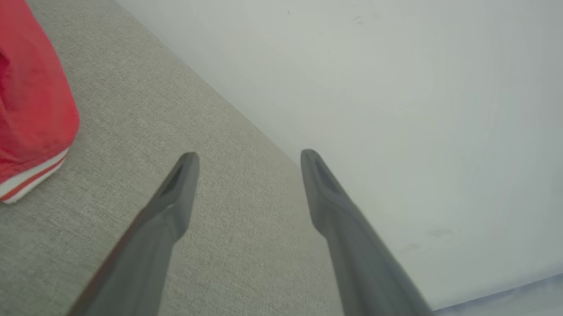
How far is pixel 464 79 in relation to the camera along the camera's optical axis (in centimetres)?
58.5

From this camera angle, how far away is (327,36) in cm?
53.0

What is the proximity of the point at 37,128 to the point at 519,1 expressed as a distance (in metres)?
0.758

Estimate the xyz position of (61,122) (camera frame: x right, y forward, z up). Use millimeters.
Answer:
(-139, 149, 22)

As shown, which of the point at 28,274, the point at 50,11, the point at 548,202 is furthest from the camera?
the point at 548,202

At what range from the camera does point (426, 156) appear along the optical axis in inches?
28.01

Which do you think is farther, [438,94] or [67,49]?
[438,94]

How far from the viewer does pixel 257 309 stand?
243mm

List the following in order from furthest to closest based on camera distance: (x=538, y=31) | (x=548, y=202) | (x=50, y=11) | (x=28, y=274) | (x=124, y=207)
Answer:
(x=548, y=202) > (x=538, y=31) > (x=50, y=11) > (x=124, y=207) > (x=28, y=274)

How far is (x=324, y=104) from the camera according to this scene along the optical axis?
2.037 ft

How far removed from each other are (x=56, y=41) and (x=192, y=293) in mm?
260

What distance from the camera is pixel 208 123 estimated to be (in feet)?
1.121

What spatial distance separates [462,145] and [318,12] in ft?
1.665

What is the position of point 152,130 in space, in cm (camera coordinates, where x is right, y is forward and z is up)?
(-13.1, 25.3, 2.7)

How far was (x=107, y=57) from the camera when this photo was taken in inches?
10.22

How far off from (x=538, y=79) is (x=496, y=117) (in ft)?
0.373

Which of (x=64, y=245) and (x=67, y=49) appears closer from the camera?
(x=64, y=245)

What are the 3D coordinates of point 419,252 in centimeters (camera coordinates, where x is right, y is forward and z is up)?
(48.7, 96.1, -33.3)

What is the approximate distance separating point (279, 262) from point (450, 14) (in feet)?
1.860

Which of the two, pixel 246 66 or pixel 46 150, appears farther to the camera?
pixel 246 66

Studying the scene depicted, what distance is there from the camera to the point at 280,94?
606 mm

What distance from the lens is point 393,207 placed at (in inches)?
32.56

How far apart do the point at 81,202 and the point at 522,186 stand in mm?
1032
